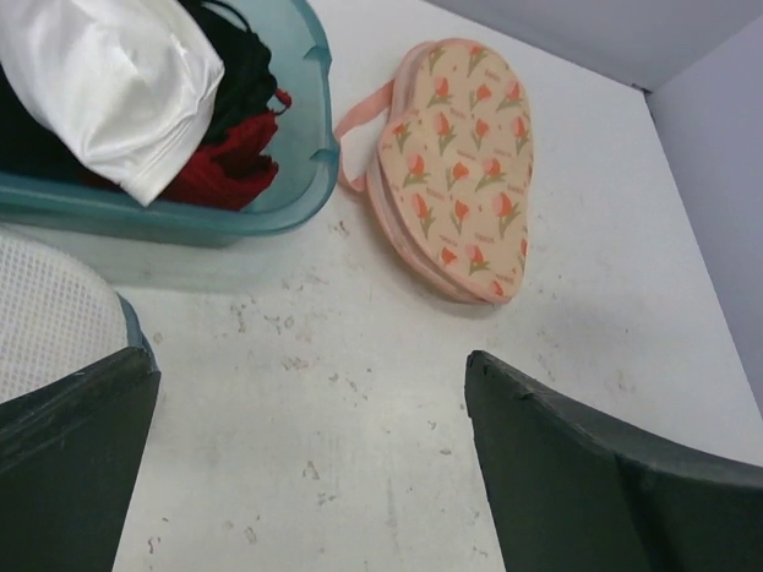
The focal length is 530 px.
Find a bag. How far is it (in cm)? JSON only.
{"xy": [445, 183], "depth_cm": 51.3}
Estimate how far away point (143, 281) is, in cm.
37.3
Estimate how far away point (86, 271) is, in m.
0.318
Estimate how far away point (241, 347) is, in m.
0.388
